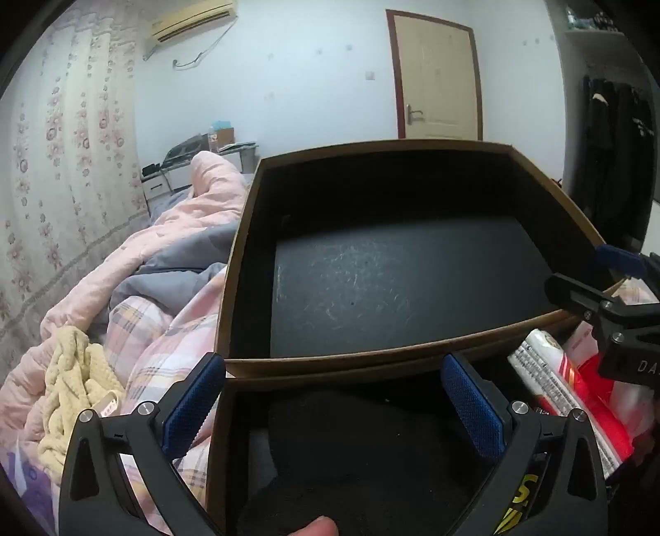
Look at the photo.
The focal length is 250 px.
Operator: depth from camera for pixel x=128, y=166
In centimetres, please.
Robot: 140.0 centimetres
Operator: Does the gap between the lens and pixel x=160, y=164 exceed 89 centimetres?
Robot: yes
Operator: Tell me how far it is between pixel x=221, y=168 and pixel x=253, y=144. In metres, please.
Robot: 1.841 metres
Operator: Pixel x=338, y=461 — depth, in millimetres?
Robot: 112 millimetres
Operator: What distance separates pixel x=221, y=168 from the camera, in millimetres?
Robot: 602 millimetres
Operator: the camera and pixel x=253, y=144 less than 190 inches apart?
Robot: yes
